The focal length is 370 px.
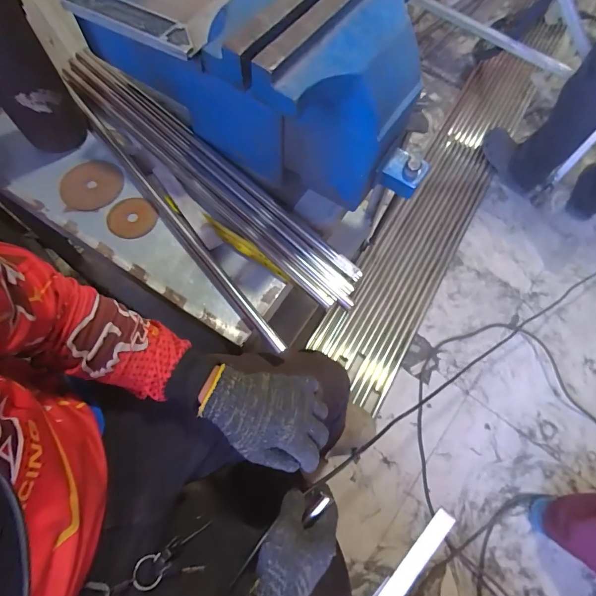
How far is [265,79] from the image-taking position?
0.332 meters

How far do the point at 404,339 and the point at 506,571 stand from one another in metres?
0.563

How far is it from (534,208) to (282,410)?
1252 millimetres

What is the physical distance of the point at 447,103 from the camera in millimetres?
1388

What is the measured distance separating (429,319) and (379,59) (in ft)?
2.670

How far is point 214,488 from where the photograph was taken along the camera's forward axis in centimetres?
71.9

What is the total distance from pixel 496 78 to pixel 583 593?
64.05 inches

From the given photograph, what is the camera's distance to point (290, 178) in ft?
1.801

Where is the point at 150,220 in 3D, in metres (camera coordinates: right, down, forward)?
(-0.223, -0.117, 0.553)

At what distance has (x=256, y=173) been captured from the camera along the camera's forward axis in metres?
0.571

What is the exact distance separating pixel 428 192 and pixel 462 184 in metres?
0.138

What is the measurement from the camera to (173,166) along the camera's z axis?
0.576 metres

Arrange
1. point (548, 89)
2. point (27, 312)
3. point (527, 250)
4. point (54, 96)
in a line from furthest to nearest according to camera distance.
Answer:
point (548, 89), point (527, 250), point (54, 96), point (27, 312)

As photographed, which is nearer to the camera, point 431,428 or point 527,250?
point 431,428

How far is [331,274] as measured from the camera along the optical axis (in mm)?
514

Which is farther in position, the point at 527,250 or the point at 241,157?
the point at 527,250

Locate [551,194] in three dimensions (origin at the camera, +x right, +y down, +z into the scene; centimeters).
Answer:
(83.2, -33.9, 120.0)

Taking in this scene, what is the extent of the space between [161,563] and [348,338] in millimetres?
709

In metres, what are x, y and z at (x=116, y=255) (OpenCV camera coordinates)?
(-0.264, -0.062, 0.534)

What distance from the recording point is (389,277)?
1100 millimetres

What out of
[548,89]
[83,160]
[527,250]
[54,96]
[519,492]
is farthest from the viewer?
[548,89]

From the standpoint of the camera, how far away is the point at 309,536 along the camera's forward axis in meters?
0.416
